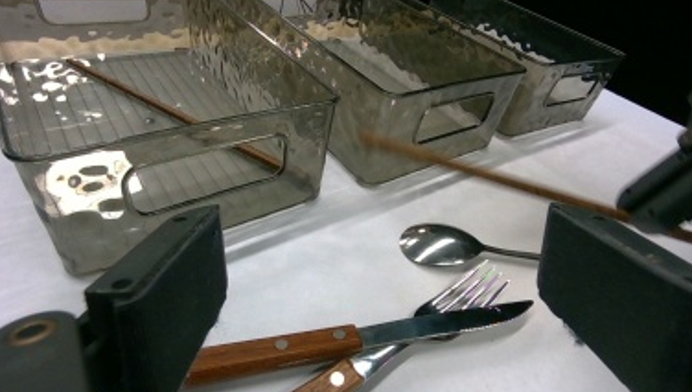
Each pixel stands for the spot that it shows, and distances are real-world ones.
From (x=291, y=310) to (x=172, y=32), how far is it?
1.065 feet

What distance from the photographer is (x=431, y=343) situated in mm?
204

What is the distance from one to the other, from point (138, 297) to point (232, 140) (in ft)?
0.483

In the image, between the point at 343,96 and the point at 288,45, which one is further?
the point at 288,45

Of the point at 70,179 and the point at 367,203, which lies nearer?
the point at 70,179

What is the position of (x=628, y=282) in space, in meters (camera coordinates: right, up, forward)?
(0.050, -0.015, 0.070)

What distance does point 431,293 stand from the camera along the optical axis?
0.229m

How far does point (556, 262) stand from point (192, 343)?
0.079m

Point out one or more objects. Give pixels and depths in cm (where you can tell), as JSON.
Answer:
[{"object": "wooden-handled knife", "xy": [367, 334], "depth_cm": 19.1}, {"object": "chopstick", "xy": [514, 186]}, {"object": "wooden-handled fork", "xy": [462, 288], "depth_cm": 23.5}, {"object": "spoon", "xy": [440, 243], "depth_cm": 26.0}]

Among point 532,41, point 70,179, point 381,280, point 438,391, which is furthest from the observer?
point 532,41

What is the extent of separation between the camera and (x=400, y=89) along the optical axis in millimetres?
429

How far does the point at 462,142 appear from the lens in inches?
12.98

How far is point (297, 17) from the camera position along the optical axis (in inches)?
18.48

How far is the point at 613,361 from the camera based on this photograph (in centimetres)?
7.4

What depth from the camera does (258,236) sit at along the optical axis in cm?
24.0

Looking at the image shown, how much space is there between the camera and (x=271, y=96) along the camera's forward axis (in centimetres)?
29.0

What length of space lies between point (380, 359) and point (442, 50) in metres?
0.306

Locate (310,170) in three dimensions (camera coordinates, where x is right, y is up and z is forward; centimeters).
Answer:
(-2.2, 1.6, 25.0)
